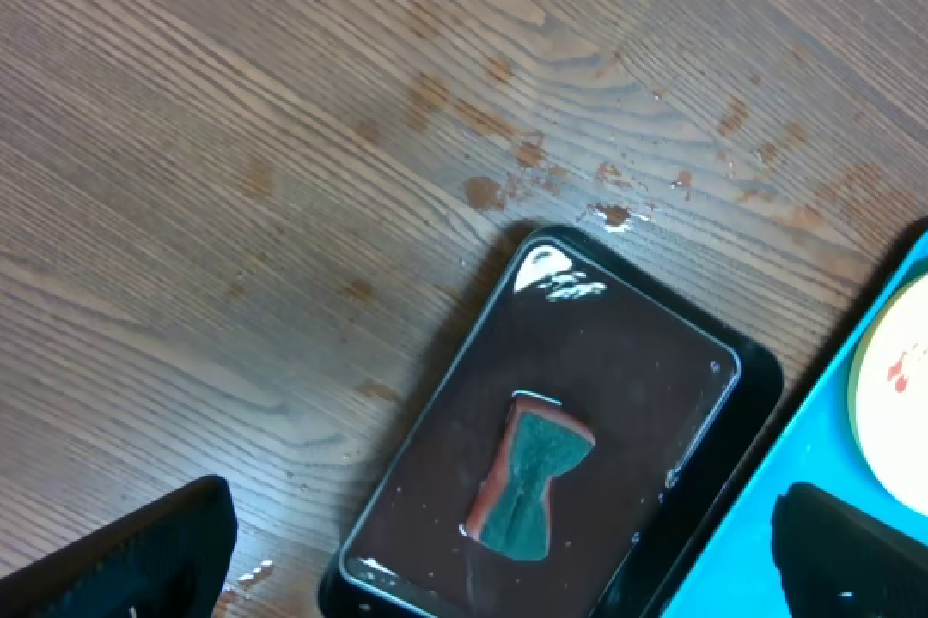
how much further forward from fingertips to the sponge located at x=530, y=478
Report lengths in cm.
Approximately 19.1 centimetres.
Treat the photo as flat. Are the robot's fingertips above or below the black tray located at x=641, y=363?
Below.
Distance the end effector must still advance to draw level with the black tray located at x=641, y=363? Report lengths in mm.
Approximately 240 millimetres.
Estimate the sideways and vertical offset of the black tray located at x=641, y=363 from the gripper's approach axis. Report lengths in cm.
Right: 8.9 centimetres and down: 11.8 centimetres.
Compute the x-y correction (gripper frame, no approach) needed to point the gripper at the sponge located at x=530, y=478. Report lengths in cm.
Right: 1.6 centimetres and down: 17.0 centimetres.
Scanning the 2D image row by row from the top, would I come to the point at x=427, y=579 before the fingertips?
No.
